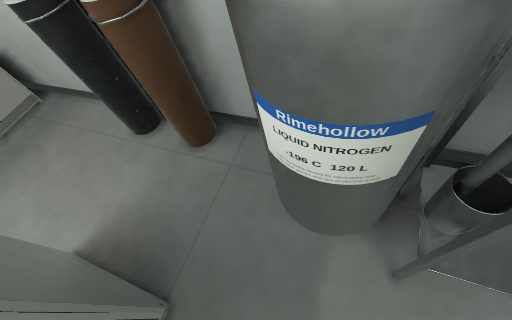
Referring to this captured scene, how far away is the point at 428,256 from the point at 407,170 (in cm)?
25.3

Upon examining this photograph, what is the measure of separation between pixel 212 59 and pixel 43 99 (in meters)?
1.948

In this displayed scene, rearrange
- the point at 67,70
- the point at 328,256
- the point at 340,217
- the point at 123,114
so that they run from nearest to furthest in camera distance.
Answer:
the point at 340,217 → the point at 328,256 → the point at 123,114 → the point at 67,70

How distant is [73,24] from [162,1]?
0.437 m

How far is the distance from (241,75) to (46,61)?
160.1 cm

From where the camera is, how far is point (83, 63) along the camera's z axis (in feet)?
3.862

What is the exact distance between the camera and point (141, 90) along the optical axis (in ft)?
4.917

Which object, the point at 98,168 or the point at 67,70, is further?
the point at 67,70

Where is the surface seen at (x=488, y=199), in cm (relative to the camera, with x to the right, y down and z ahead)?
(66.6, 11.3, 69.0)

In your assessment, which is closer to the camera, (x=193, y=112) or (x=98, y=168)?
(x=193, y=112)

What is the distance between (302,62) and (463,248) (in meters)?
0.519

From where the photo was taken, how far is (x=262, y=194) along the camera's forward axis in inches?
48.84

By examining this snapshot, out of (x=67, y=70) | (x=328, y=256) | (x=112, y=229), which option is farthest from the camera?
(x=67, y=70)

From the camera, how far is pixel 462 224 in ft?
2.207

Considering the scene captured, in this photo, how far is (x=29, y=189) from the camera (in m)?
1.580

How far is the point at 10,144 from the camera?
1881 millimetres

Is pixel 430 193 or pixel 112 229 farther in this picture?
pixel 112 229

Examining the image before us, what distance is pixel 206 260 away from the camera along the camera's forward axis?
3.662 ft

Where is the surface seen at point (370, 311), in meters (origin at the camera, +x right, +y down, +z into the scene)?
(0.428, 0.566, 0.900)

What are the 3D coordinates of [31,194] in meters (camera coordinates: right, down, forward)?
(-1.447, 0.222, 1.553)

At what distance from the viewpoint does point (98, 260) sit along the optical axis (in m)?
1.219

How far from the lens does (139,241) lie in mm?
1232

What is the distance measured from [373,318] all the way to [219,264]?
2.110 ft
